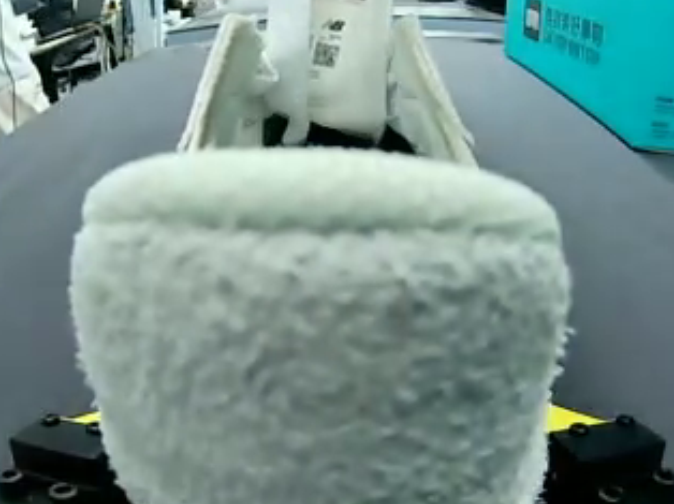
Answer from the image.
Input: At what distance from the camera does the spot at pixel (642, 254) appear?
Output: About 20.4 centimetres.
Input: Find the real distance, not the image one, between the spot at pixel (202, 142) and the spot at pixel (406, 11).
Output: About 123.1 centimetres.
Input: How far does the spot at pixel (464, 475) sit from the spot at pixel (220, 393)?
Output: About 3.2 centimetres.
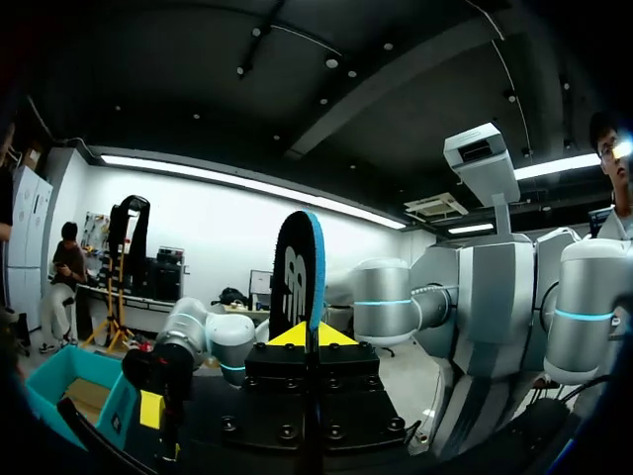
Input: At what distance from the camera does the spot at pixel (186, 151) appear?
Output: About 234.2 centimetres.
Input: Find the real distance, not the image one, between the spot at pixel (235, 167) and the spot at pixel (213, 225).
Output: About 90.1 centimetres.
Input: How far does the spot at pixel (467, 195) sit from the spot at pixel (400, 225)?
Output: About 174.1 centimetres.
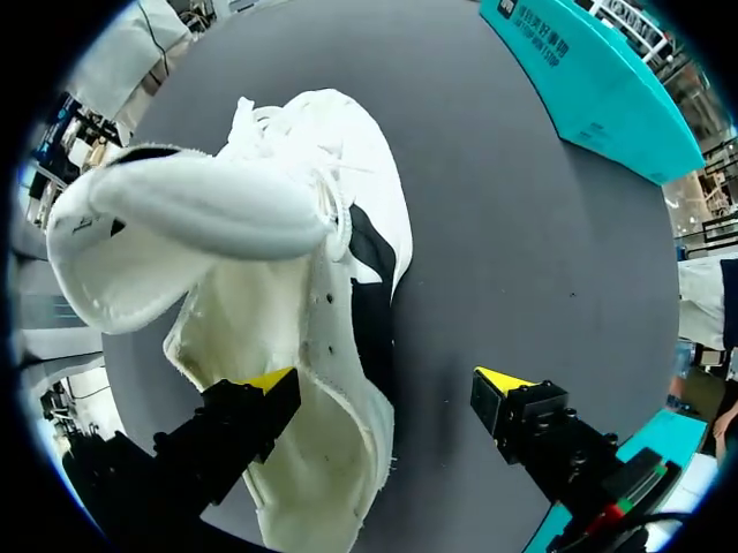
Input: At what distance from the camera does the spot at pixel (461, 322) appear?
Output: About 17.2 centimetres.
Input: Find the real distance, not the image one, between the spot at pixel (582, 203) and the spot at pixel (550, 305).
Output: About 12.1 centimetres.
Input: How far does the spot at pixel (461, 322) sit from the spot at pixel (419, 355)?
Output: About 4.0 centimetres.
